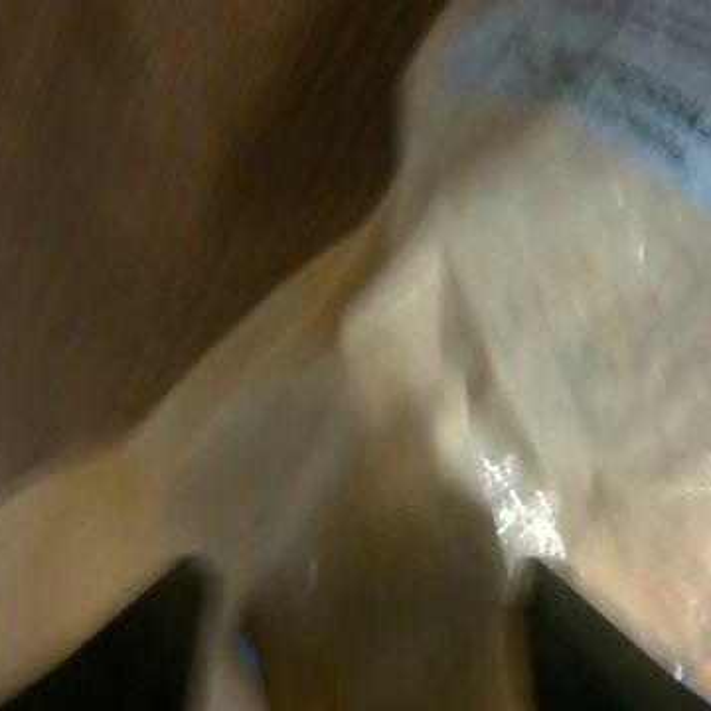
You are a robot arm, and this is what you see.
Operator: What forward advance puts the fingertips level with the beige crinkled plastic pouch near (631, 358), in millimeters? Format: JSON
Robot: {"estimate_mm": 69}
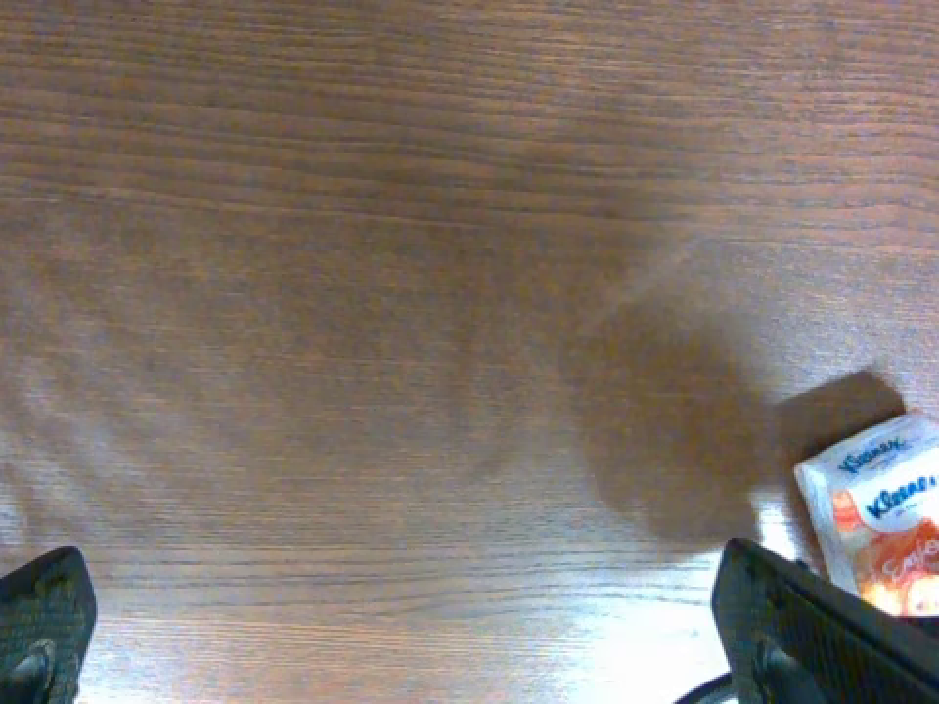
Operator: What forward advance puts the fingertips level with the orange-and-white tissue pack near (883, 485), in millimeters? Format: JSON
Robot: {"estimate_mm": 115}
